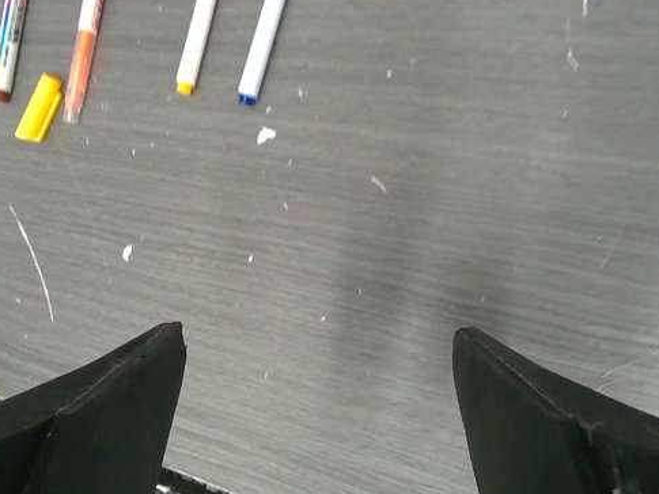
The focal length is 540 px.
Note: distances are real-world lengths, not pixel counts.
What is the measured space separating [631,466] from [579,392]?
0.032m

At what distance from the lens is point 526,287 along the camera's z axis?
0.754 feet

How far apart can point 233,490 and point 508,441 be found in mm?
218

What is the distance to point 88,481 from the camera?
0.290 ft

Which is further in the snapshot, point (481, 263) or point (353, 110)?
point (353, 110)

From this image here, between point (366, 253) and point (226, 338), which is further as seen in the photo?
point (226, 338)

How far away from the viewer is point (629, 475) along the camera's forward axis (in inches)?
2.48

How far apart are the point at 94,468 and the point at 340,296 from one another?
176 millimetres

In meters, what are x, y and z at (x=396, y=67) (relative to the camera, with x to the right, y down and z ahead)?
(0.031, -0.083, 0.250)

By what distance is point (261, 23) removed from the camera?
264 mm

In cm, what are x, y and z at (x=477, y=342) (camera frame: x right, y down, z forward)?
(3.5, 2.3, 12.7)

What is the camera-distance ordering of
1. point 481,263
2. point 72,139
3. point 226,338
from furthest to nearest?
point 72,139 → point 226,338 → point 481,263

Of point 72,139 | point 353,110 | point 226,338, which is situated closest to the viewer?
point 353,110

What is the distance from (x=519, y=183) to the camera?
231mm

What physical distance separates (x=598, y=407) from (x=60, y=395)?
0.299ft

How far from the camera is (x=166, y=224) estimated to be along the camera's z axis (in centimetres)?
29.4

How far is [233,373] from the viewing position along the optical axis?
11.02 inches

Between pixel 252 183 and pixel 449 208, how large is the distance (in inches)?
3.96

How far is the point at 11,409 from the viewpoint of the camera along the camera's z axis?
85 millimetres

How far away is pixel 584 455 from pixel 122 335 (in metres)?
0.279

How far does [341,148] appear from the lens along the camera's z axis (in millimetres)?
259

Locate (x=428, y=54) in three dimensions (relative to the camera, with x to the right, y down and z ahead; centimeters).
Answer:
(4.5, -8.6, 24.5)

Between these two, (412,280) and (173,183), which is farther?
(173,183)
